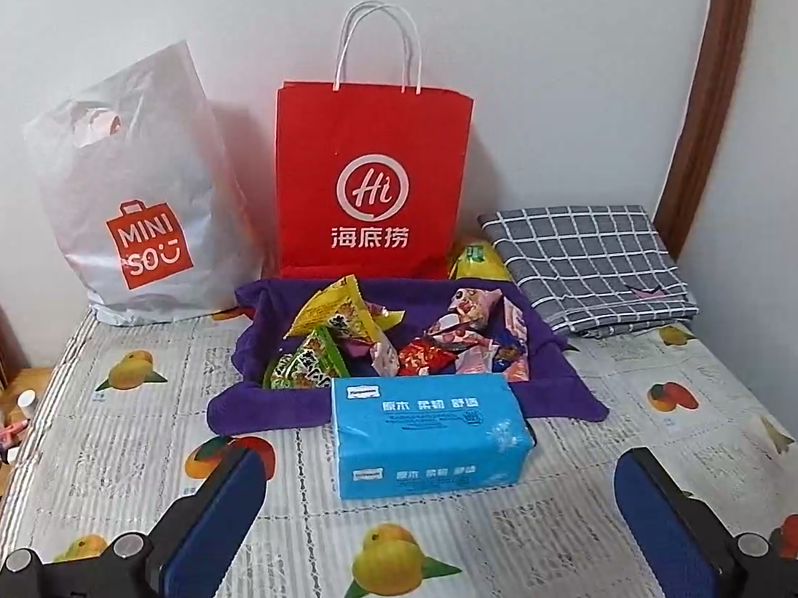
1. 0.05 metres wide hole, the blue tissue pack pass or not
Nope
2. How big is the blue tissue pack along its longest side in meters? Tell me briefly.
Maybe 0.152 metres.
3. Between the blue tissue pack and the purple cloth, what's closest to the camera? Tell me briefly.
The blue tissue pack is in front.
